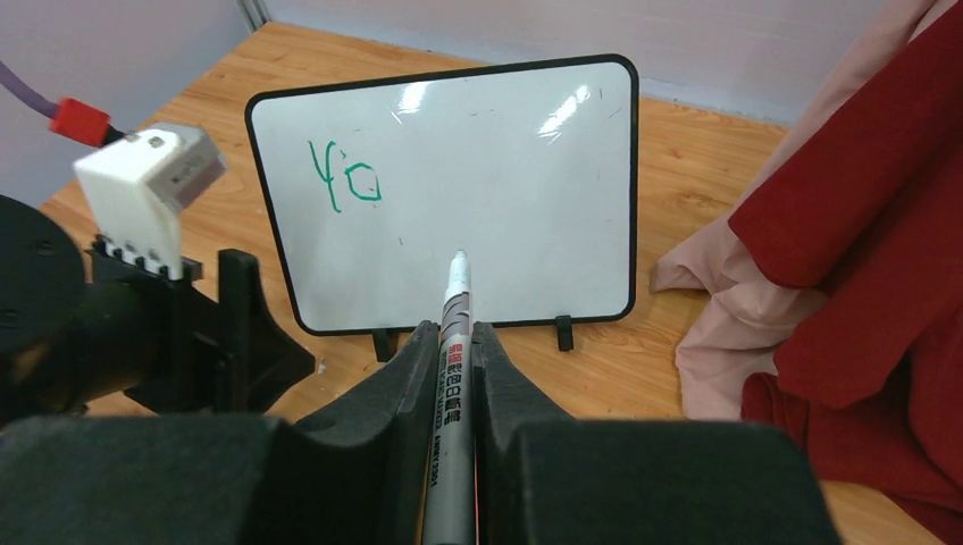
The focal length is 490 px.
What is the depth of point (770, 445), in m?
0.033
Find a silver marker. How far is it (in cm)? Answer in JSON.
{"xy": [452, 375], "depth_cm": 11.7}
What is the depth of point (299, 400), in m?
0.431
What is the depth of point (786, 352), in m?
0.303
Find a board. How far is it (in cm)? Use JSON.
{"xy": [477, 148], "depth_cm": 36.4}
